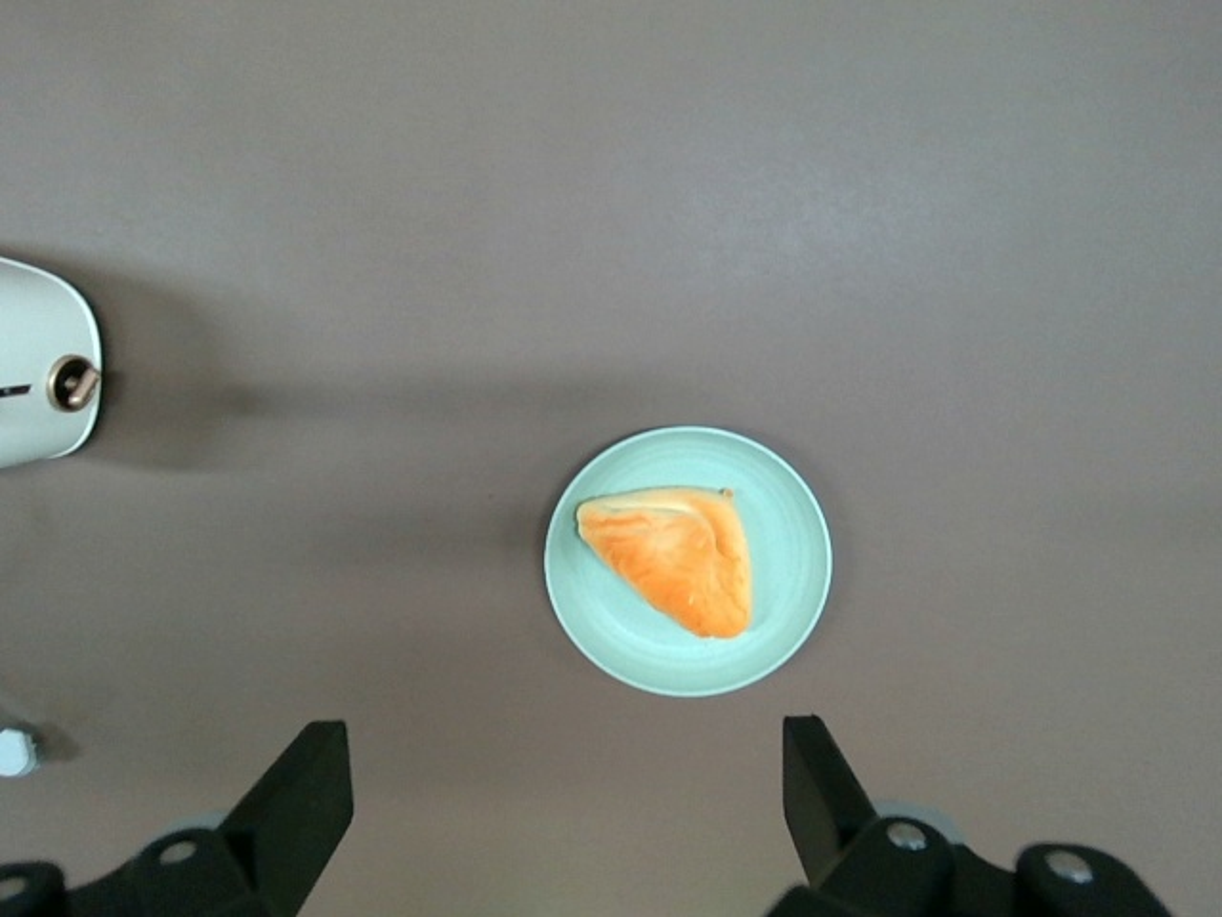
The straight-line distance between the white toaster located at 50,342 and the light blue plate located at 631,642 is 43.7 centimetres.
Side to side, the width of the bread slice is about 9.5 centimetres.
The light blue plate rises 1.8 centimetres from the table.
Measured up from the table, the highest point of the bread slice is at 4.6 centimetres.
